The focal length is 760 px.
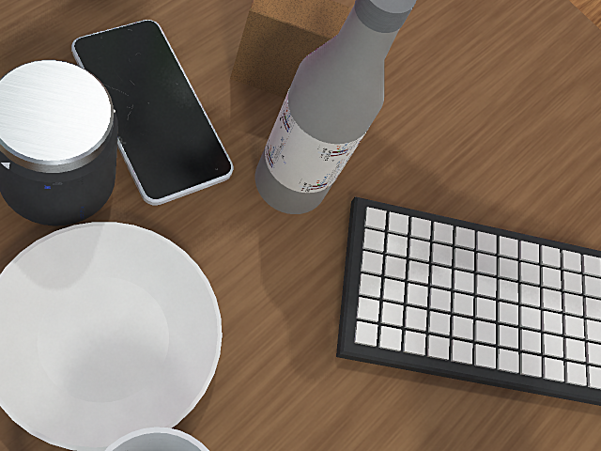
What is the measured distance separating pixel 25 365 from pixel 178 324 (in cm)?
10.5

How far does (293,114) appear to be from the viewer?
0.499 meters

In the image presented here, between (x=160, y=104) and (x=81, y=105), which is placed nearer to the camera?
(x=81, y=105)

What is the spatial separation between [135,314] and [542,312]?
0.317 m

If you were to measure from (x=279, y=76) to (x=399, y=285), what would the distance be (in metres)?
0.195

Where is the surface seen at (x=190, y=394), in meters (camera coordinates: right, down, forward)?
(-0.074, 0.113, 0.508)

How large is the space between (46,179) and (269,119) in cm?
21.1

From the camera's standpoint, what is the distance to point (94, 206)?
0.545 metres

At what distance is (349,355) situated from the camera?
556 mm

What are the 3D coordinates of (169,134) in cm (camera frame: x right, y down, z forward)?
(-10.3, -7.1, 59.5)

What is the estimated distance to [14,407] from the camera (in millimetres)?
477

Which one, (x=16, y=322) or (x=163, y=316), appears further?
(x=163, y=316)

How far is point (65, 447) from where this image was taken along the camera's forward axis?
1.553ft

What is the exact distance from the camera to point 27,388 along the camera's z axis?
493 mm

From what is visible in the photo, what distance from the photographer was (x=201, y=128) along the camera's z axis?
1.984 feet

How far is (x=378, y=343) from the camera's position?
56.3 centimetres

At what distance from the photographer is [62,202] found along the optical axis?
0.513 meters

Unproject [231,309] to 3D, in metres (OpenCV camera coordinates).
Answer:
(-0.051, 0.062, 0.560)

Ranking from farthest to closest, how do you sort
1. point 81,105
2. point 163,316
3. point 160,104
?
point 160,104
point 163,316
point 81,105

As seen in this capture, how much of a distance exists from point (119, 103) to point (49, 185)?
13.0cm

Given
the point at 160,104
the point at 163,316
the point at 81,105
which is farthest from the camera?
the point at 160,104

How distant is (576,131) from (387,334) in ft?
0.965
